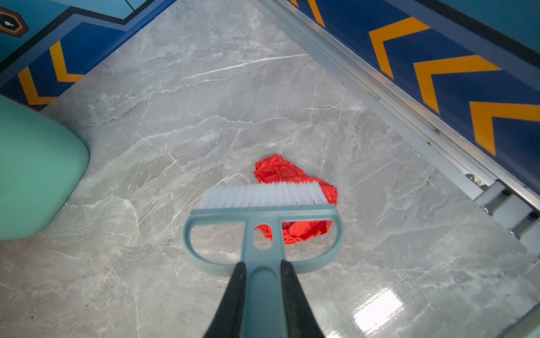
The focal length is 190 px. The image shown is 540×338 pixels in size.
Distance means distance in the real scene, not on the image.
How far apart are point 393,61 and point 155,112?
410 millimetres

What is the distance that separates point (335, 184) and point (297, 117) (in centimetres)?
10.7

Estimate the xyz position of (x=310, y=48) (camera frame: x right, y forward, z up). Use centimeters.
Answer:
(7.8, 31.5, 17.9)

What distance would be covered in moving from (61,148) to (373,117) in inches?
19.07

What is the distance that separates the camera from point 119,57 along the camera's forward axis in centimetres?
42.0

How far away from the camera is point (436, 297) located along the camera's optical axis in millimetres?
194

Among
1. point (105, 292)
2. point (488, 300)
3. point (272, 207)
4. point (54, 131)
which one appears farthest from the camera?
point (54, 131)

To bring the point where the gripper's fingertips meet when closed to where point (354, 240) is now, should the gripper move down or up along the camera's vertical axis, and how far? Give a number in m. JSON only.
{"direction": "down", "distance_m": 0.035}

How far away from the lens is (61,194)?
0.324 meters

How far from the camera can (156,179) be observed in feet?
1.013

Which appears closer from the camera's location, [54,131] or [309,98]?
[309,98]

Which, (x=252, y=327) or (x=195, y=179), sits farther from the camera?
(x=195, y=179)

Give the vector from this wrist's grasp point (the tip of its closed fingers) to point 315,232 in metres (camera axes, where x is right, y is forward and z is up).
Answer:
(0.060, 0.122, -0.023)

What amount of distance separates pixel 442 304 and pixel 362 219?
10.0 cm

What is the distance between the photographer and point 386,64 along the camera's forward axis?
30.8cm

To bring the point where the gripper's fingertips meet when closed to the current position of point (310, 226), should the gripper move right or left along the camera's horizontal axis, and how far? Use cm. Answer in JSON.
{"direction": "right", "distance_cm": 5.6}

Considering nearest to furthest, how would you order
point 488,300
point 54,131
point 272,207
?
point 272,207 < point 488,300 < point 54,131

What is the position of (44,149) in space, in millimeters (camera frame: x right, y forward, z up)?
(-332, 286, 20)

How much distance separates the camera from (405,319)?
0.638ft

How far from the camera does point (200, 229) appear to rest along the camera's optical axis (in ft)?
0.881

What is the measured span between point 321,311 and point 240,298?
0.196 meters

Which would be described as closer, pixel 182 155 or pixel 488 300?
pixel 488 300

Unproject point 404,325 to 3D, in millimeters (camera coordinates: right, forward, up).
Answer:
(144, 193, -155)

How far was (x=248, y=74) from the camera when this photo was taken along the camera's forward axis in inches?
12.90

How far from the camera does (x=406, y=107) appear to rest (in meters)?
0.292

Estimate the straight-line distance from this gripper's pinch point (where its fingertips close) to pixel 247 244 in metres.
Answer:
0.014

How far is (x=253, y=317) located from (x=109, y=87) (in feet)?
1.649
